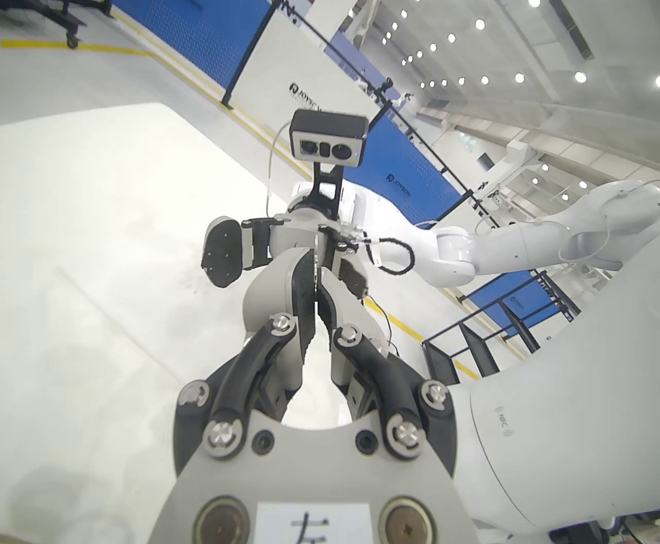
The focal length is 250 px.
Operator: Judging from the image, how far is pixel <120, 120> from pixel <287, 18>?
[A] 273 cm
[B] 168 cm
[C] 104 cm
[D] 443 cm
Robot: A
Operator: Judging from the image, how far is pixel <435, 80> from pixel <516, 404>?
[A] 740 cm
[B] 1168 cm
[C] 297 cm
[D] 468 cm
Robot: A
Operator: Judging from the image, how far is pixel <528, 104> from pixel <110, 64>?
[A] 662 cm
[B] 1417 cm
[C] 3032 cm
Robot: A
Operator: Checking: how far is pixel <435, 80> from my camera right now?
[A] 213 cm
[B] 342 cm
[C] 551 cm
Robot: C
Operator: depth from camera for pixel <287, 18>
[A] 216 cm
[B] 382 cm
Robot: A
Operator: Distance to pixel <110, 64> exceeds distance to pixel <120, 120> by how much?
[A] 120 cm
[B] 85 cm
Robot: A
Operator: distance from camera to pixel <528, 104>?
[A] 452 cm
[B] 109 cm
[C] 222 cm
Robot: A
